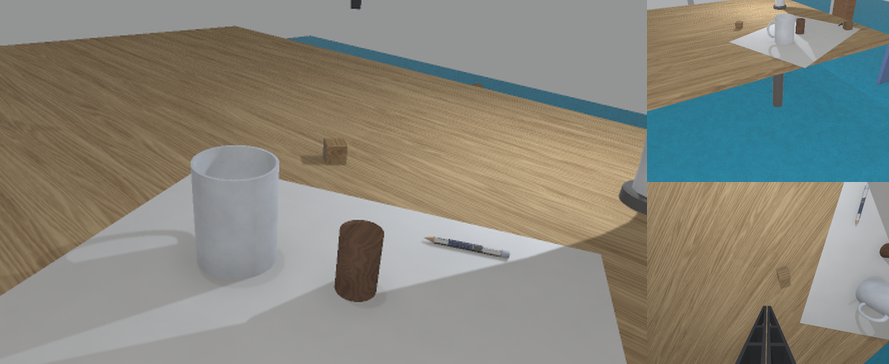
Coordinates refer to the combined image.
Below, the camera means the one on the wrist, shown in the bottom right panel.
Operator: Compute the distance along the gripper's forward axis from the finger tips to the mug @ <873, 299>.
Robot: 16.5 cm forward.
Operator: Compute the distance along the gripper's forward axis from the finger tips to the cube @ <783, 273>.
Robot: 19.7 cm forward.
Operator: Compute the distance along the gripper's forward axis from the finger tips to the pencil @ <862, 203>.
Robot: 22.4 cm forward.
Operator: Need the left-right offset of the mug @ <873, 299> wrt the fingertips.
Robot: 29.5 cm to the right, roughly.
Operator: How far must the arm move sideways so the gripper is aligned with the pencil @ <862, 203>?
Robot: It comes to 25.8 cm to the right.
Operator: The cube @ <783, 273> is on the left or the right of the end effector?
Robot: Going by the photo, right.
